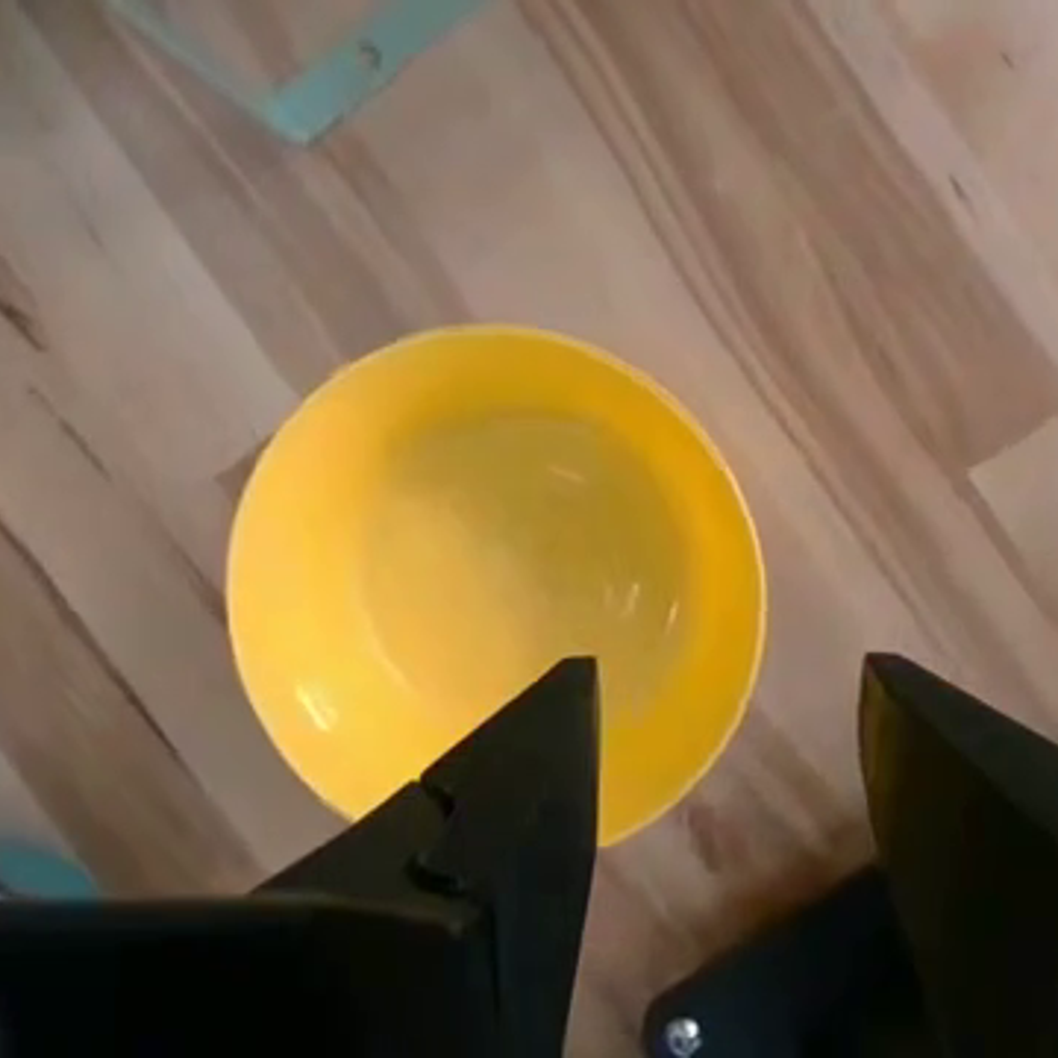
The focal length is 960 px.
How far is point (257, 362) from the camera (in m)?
0.25
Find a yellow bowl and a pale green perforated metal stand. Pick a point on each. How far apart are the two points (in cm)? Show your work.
Yellow bowl: at (492, 527), depth ≈ 25.0 cm
Pale green perforated metal stand: at (310, 104), depth ≈ 24.3 cm
Offset in the image plane ≈ 11.8 cm
Depth offset = 25.0 − 24.3 = 0.7 cm
Straight-line distance = √(offset in the image plane² + depth offset²) = √(11.8² + 0.7²) = 11.8 cm
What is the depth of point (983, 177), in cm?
23.6
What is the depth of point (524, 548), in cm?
25.0
